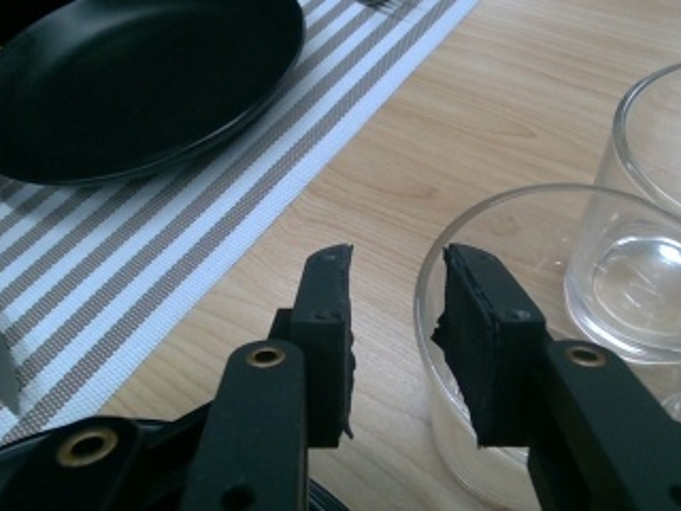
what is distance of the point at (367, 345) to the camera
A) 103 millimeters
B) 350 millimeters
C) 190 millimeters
C

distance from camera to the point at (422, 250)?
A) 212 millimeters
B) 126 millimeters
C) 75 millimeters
A

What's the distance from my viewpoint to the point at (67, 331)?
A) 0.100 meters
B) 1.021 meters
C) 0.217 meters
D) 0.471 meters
C

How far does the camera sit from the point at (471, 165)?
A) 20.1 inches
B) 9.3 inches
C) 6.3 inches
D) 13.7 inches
B

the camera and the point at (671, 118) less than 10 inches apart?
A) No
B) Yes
B

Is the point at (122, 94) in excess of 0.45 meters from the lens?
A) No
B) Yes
A

